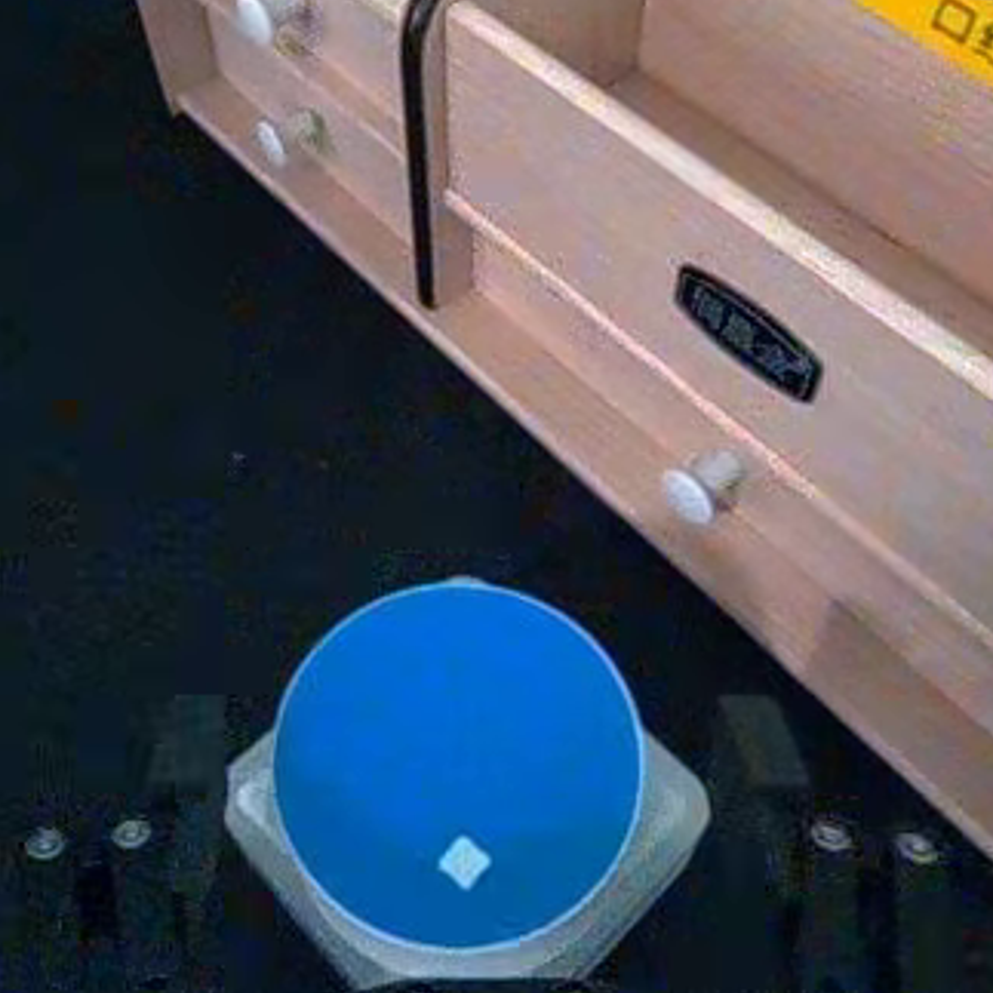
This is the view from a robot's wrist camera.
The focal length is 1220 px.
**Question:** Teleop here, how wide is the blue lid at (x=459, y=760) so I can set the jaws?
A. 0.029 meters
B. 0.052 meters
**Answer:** B

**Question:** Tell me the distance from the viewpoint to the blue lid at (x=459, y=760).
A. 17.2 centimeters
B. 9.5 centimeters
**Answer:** A

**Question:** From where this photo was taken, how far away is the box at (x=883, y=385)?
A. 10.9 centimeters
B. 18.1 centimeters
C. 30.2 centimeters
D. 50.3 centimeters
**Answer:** B

